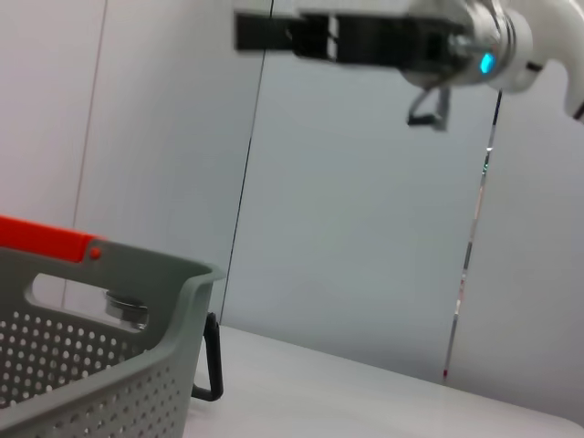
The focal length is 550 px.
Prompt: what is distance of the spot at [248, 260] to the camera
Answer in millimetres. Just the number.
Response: 962

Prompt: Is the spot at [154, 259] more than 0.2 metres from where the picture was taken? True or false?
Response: True

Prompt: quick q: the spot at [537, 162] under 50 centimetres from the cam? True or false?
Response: False

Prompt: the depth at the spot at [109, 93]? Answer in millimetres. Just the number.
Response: 634

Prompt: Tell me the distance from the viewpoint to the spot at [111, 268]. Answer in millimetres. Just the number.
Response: 423

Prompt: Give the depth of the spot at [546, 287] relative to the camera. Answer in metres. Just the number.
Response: 0.854

